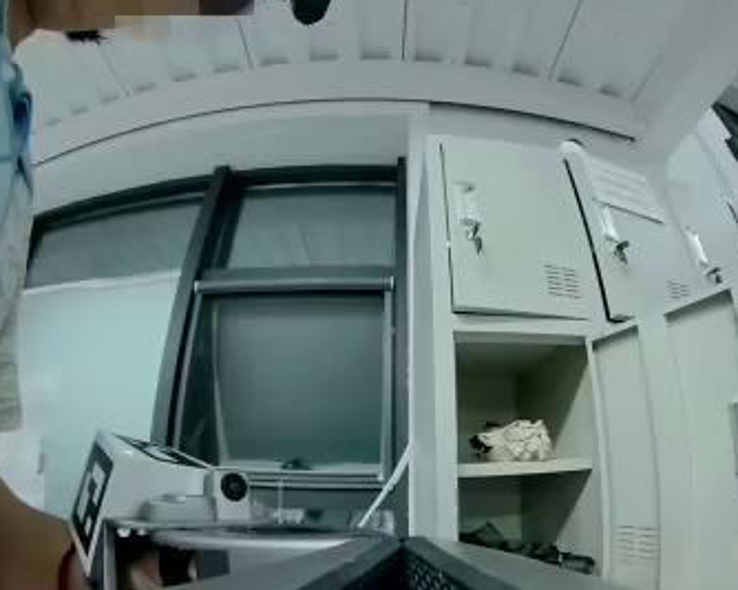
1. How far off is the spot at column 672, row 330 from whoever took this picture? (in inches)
14.4
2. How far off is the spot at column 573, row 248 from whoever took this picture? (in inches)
23.3
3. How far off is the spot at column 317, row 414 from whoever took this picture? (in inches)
51.0
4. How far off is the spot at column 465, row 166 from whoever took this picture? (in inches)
27.1
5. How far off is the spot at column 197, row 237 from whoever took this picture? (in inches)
65.0
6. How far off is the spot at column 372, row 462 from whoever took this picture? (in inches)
46.7
